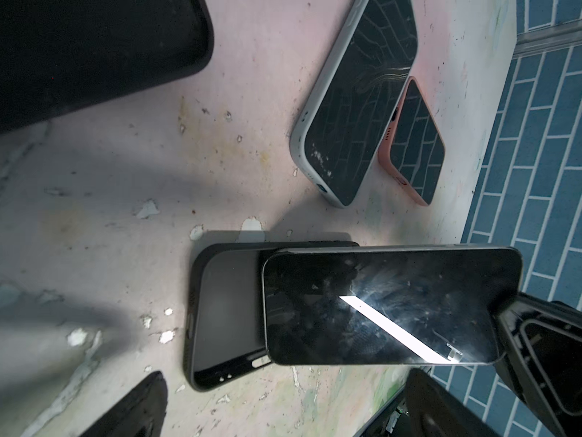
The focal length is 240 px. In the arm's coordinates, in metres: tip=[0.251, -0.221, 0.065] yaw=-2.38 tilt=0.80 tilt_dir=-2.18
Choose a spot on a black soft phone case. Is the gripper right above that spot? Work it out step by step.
Black soft phone case: pixel (224, 339)
Where the gripper would land: (209, 318)
Offset right in the picture ≈ 0.007 m
Offset up in the picture ≈ -0.017 m
Picture right, in the arm's axes = (cos(yaw), sin(yaw)) = (cos(-2.38), sin(-2.38)) = (-0.724, -0.690)
Picture up, in the arm's axes = (-sin(yaw), cos(yaw)) = (0.690, -0.724)
Move = offset right × picture right + offset up × picture up = 0.007 × (-0.724, -0.690) + (-0.017) × (0.690, -0.724) = (-0.017, 0.007) m
Goal = tip + move = (0.251, -0.221) + (-0.017, 0.007) = (0.234, -0.214) m
Length of the move = √((-0.017)² + 0.007²) = 0.018 m
Lined up (within 0.02 m)? 0.018 < 0.02, so yes
